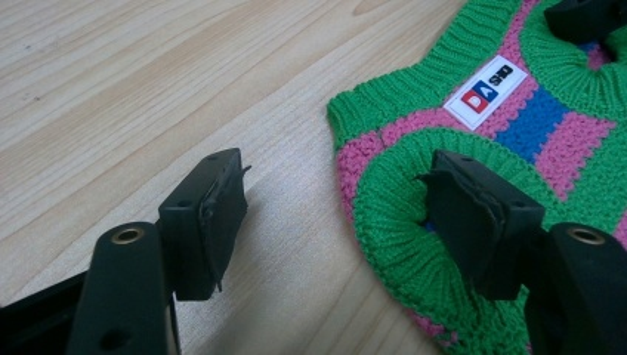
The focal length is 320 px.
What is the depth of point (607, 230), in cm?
9.3
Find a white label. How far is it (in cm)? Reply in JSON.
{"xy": [487, 90], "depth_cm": 12.2}
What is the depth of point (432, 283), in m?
0.08
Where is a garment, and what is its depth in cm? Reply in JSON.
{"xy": [549, 141], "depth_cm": 11.4}
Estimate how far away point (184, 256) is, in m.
0.07
